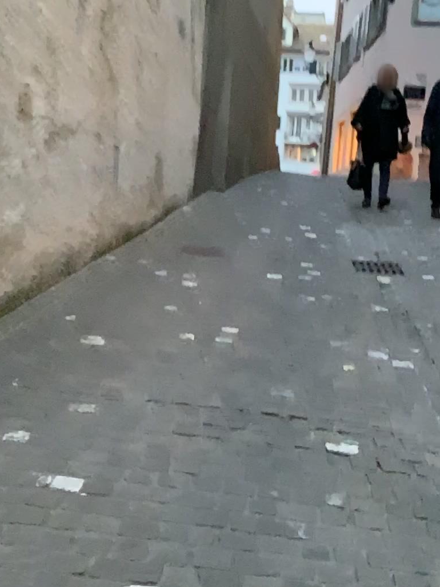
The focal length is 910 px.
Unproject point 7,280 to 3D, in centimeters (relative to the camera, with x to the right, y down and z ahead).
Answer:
(-103, -6, 441)

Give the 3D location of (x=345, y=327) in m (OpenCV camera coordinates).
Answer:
(0.67, 0.18, 4.91)

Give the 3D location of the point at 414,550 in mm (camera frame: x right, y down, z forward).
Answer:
(544, 720, 2569)

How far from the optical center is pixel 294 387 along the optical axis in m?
3.84

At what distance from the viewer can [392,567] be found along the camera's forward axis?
246 centimetres

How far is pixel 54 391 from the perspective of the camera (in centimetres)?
351

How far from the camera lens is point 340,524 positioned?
2.68 m

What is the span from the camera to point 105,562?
7.66ft

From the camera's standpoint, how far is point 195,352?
13.6 feet

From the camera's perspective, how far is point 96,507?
2.63 meters

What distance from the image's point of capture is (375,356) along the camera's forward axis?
4424 mm

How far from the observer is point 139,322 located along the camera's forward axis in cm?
455
